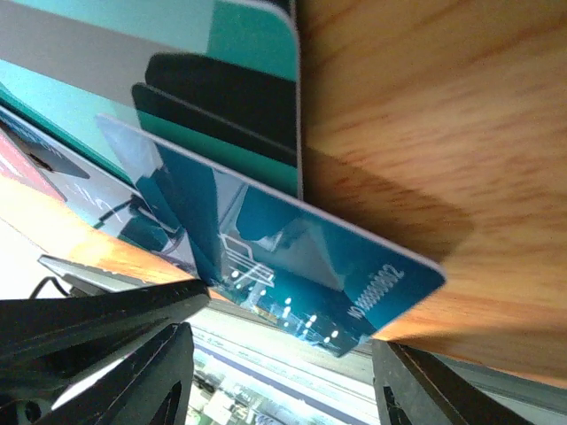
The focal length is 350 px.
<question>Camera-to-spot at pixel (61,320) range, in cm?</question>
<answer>Approximately 9 cm.</answer>
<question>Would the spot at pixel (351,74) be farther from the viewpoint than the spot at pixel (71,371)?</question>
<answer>No.</answer>
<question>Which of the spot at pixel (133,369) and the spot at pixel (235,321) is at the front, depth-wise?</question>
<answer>The spot at pixel (133,369).</answer>
